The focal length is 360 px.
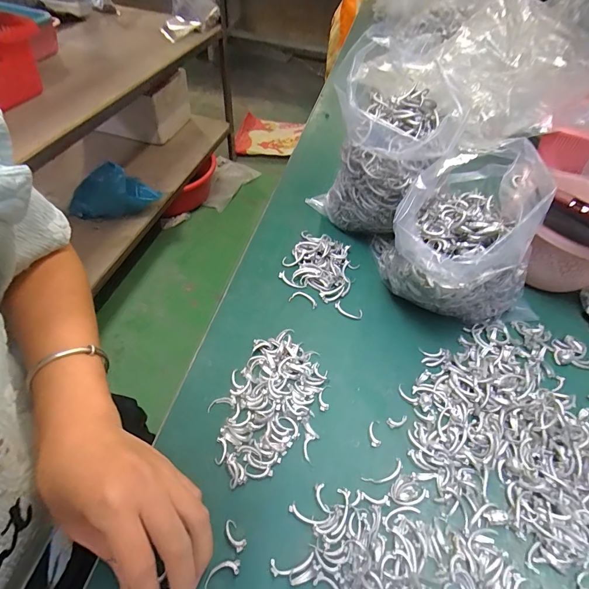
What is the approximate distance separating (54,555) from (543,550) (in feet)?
1.211

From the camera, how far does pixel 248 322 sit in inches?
14.05

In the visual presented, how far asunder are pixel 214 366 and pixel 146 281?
1.083 metres

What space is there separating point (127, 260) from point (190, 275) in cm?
23.8

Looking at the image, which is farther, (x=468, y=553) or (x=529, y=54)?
(x=529, y=54)

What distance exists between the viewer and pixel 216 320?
35.4cm

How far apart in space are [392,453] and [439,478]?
0.038 m

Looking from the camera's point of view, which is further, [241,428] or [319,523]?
[241,428]

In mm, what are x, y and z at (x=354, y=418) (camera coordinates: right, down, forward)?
(52, 106, 306)

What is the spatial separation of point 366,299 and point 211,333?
169 mm

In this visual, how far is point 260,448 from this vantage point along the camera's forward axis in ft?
0.917

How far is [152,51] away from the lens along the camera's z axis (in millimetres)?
1175

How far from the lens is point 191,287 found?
129.9 centimetres

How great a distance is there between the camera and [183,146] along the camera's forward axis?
4.936 ft

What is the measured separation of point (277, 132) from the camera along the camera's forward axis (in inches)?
76.25

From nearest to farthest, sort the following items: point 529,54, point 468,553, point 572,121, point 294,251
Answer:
point 468,553
point 294,251
point 572,121
point 529,54

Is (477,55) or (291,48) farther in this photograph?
(291,48)

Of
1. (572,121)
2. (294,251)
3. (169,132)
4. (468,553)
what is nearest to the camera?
(468,553)

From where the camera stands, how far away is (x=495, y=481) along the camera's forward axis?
285mm

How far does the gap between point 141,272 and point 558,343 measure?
50.32 inches

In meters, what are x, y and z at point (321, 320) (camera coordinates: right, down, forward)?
(0.027, 0.027, 0.368)

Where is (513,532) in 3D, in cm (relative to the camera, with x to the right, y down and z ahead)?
(15.9, 17.3, 26.0)

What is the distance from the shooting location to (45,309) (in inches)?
11.74
